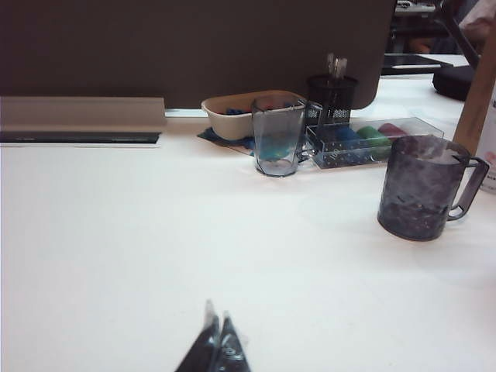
(1) Which side would I find the dark mug at pixel <428, 166> on relative to my fingers, left or right? Answer in a sentence.
Solution: The side of the gripper that the dark mug at pixel <428, 166> is on is the right.
(2) How much more forward travel do the fingers need to be level with the dark mug at pixel <428, 166> in mm? Answer in a sentence.
Solution: The gripper's remaining advance to be level with the dark mug at pixel <428, 166> is 252 millimetres.
